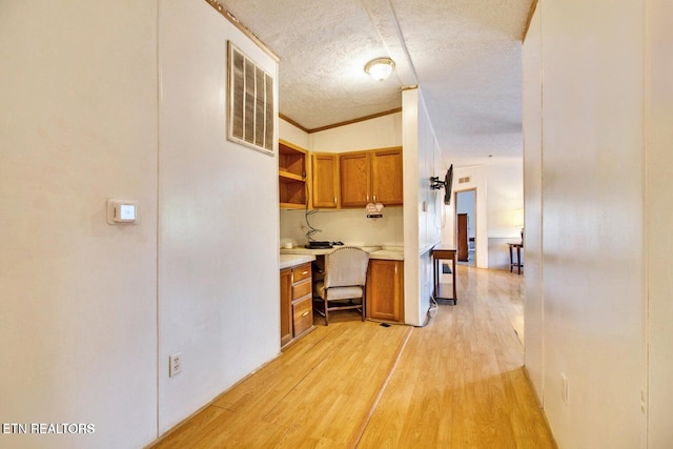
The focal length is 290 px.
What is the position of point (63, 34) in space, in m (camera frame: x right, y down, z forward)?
(-1.12, -0.78, 1.20)

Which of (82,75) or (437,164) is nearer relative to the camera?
(82,75)

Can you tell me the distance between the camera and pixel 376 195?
3.82 metres

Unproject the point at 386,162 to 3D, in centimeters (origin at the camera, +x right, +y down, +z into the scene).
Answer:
(65, -80, 377)

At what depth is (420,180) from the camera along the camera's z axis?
135 inches

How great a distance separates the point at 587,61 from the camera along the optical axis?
1.07 meters

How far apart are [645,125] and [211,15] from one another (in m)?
2.30

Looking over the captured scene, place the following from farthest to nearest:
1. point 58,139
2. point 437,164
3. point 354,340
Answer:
point 437,164, point 354,340, point 58,139

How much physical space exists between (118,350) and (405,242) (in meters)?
2.71

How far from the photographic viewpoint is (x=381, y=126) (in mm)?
4098

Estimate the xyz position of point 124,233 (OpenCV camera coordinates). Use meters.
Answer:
(-1.03, 0.05, 1.42)

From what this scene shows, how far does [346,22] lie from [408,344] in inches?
112

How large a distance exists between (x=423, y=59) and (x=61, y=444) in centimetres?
347

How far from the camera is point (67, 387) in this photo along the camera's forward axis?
1.19 meters

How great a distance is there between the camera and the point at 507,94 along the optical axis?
3355 mm

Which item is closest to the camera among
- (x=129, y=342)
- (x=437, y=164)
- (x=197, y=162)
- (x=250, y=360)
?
(x=129, y=342)

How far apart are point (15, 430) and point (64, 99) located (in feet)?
4.18

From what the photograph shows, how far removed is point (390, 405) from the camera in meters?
1.86

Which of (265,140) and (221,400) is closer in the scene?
(221,400)

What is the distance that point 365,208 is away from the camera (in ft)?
13.2

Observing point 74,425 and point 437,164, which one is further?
point 437,164

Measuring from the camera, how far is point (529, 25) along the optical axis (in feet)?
6.84

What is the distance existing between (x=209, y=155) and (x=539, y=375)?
2.52 m
